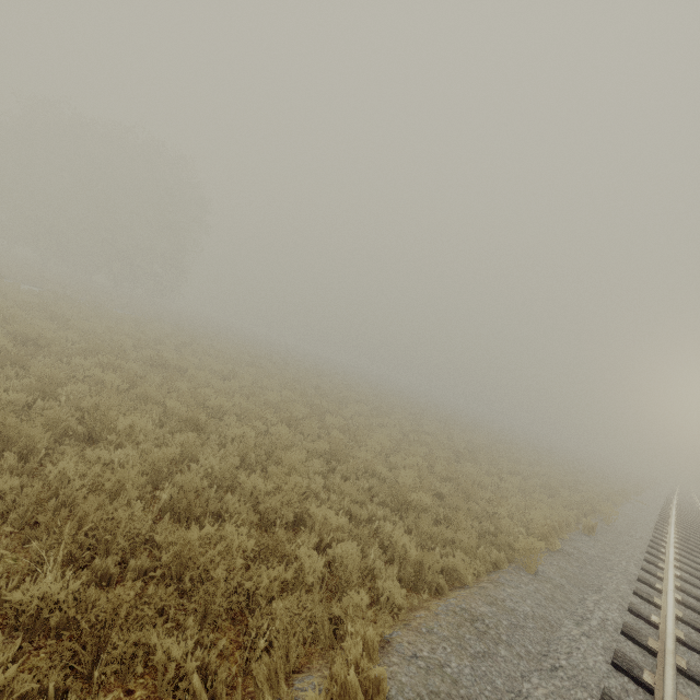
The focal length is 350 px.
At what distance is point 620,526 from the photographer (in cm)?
1238

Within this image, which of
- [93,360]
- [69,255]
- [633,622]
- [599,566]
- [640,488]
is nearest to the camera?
[633,622]

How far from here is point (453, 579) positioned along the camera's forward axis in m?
5.91

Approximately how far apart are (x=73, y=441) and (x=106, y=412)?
0.62 metres

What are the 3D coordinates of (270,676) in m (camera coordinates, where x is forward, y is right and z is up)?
(2.91, -0.66, -2.71)

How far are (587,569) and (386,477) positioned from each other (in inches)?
181

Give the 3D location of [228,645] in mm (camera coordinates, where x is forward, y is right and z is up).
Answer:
(3447, -1201, -2914)

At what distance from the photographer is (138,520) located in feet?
13.3

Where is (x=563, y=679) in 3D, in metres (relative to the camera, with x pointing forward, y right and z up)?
(3.66, 2.23, -3.44)

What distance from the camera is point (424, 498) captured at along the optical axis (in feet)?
25.9

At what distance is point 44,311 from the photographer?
1477cm

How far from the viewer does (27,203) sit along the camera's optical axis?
113ft

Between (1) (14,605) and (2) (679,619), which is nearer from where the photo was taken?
(1) (14,605)

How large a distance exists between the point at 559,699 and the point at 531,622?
1.38m

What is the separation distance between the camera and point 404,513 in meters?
7.61

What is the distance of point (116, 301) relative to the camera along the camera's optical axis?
2877 centimetres

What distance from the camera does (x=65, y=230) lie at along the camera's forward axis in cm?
3372

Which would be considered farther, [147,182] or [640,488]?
[147,182]

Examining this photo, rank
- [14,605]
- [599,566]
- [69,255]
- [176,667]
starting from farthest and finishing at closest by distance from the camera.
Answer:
[69,255]
[599,566]
[176,667]
[14,605]

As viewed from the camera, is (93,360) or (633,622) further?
(93,360)
